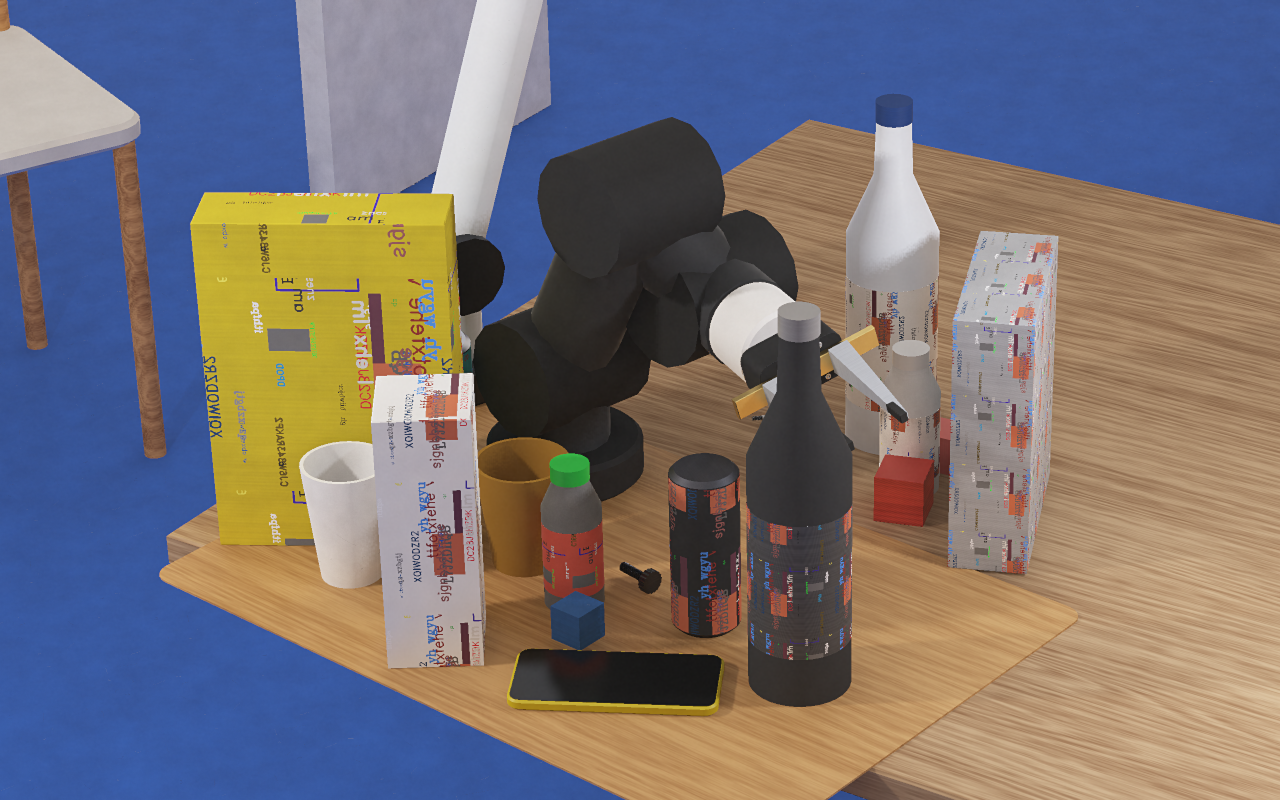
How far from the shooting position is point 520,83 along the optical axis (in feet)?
9.083

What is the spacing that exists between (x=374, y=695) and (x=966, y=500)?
1.305 m

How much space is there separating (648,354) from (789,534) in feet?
1.060

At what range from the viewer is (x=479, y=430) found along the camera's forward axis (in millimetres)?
2807

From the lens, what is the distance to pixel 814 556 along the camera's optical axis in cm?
235.4

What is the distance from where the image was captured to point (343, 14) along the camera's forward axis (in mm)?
4726

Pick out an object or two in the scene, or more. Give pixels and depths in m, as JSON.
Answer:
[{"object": "bolt", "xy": [644, 578], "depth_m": 2.549}]

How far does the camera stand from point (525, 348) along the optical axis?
103.55 inches

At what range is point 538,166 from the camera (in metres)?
5.028

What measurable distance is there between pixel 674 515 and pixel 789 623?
13.7cm

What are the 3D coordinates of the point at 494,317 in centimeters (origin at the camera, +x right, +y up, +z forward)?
(-20.0, 11.3, 456.5)

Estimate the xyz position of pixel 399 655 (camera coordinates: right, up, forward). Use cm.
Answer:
(-17.9, -19.0, 246.5)

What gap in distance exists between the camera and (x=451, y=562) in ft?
7.972

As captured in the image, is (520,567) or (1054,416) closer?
(520,567)

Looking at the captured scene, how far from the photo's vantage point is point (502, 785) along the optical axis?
3543mm

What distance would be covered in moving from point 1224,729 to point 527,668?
508 mm

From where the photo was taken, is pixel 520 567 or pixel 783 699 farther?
pixel 520 567

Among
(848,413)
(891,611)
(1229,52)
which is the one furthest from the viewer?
(1229,52)
